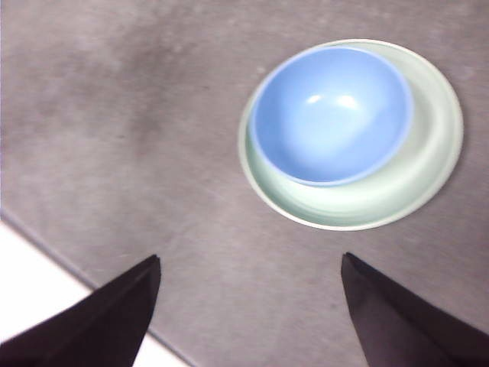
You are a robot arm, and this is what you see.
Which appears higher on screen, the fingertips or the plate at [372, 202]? The plate at [372, 202]
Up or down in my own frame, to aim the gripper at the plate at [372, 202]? down
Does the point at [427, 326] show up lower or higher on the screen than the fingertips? Lower
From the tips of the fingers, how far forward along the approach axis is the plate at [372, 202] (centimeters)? 18.6
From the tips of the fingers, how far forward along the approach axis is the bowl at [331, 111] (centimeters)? 26.8
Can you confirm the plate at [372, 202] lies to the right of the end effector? Yes
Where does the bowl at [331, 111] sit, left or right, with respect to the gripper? right
